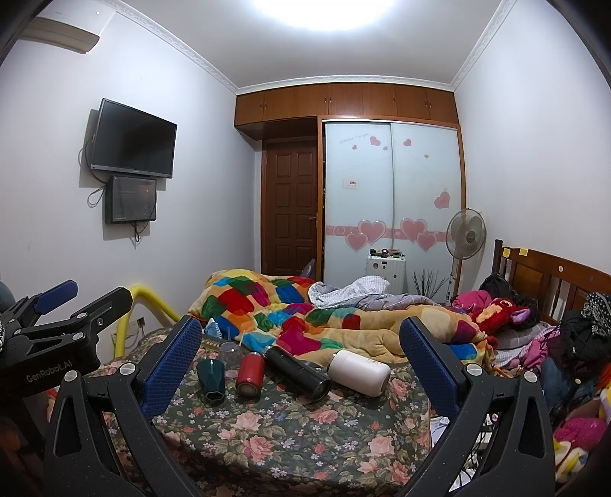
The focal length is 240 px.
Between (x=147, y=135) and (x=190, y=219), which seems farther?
(x=190, y=219)

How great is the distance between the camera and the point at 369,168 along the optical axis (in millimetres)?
2176

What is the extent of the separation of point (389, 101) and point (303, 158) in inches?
53.10

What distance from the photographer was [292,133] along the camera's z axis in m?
2.752

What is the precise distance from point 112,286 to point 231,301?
2.751ft

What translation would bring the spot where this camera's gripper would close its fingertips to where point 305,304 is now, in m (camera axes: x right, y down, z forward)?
(0.035, 0.214, 1.016)

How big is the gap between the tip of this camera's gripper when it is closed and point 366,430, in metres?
0.408

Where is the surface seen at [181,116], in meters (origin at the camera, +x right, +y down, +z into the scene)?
(-0.970, -1.137, 1.557)

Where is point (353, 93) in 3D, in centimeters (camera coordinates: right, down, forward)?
(59.1, -168.2, 204.2)

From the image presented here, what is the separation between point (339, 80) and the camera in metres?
2.025

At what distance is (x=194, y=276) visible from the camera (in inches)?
78.13

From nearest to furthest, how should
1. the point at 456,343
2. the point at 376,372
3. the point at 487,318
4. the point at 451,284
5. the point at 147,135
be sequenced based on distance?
the point at 376,372, the point at 456,343, the point at 487,318, the point at 147,135, the point at 451,284

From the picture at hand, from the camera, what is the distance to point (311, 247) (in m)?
3.034

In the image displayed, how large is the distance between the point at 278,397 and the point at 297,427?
0.099 meters

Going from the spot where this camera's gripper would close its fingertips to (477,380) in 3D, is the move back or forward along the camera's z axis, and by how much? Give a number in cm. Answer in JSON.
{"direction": "back", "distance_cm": 7.3}

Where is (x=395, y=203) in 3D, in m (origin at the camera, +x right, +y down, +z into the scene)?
(0.962, -0.489, 2.154)

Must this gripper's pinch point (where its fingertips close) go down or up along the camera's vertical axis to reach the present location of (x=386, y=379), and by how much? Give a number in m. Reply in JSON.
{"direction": "down", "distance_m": 0.238}

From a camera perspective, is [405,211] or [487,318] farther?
[405,211]

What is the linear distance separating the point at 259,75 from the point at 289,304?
7.793 feet

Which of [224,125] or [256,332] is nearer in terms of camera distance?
[256,332]

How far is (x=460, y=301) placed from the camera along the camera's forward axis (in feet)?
4.082

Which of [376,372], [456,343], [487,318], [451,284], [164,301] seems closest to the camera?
[376,372]

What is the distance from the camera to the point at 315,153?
2.864 meters

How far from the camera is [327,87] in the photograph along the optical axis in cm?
209.6

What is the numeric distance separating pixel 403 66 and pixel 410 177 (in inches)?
46.56

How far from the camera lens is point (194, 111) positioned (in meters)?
1.702

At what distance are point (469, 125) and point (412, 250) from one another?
4.716 ft
